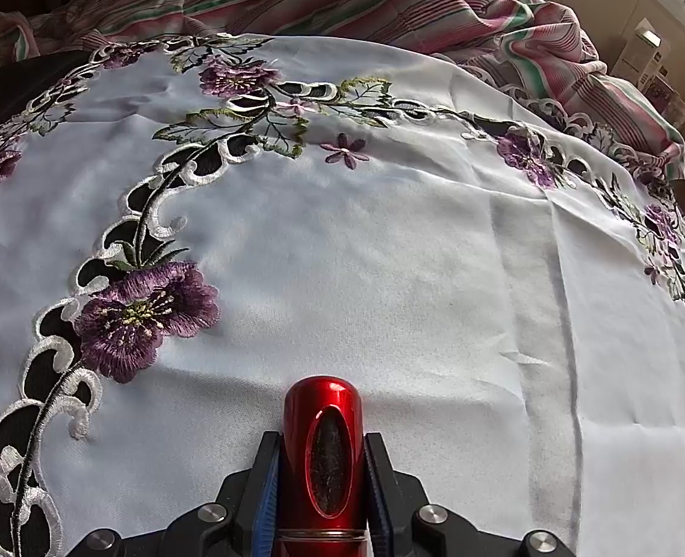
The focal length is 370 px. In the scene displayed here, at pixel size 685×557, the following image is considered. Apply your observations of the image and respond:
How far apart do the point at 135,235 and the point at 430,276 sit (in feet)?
0.453

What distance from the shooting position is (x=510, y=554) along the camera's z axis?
59 millimetres

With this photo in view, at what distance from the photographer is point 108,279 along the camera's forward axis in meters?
0.136

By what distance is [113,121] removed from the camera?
0.201m

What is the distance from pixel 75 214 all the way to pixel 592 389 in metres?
0.278

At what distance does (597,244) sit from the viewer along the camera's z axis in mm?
219

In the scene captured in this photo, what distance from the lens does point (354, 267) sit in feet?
0.536

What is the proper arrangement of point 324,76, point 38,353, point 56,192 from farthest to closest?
point 324,76 > point 56,192 > point 38,353

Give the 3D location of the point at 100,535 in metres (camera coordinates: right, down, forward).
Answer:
(-0.052, 0.053, 0.052)

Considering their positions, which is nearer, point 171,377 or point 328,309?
point 171,377

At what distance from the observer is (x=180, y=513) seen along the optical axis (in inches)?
3.60

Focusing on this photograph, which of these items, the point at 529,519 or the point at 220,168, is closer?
the point at 529,519

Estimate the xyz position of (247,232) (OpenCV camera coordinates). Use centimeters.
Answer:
(-4.3, -2.2, 16.5)

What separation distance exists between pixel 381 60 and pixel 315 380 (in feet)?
0.989

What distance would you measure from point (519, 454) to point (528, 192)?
17.4 cm

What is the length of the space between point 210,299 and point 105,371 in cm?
5.1

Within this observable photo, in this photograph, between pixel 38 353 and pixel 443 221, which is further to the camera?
pixel 443 221

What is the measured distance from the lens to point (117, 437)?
0.101 meters

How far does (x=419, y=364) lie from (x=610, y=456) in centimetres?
11.6

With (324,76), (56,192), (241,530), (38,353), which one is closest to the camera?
(241,530)

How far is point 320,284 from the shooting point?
0.508ft

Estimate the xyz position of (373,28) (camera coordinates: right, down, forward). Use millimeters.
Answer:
(43, -318, 386)

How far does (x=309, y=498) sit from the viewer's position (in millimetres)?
88
